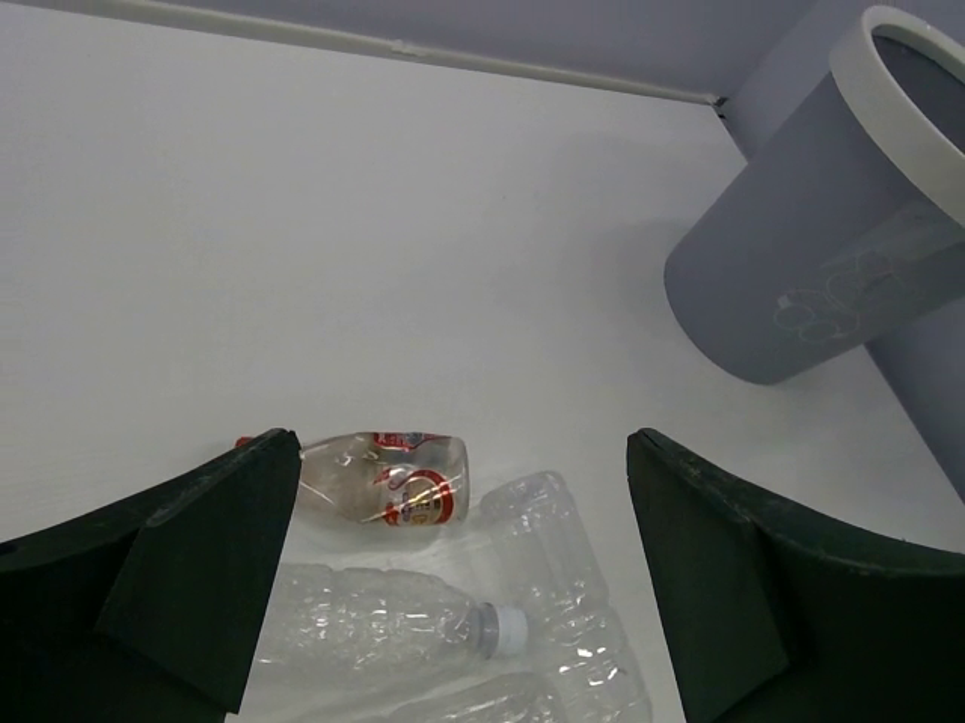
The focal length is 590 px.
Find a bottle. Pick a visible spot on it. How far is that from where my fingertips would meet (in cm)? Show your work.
Where the fingertips would meet: pixel (463, 434), depth ≈ 14.9 cm
Bottle: pixel (364, 628), depth ≈ 34.4 cm
Ahead = object depth - fingertip depth = 34.4 - 14.9 = 19.5 cm
Right of the fingertips ≈ -6.6 cm
Down from the fingertips ≈ 13.5 cm
Distance = √(ahead² + right² + down²) = √(19.5² + (-6.6)² + 13.5²) = 24.6 cm
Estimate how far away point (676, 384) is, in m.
0.570
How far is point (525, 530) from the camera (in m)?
0.432
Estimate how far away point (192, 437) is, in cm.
36.9
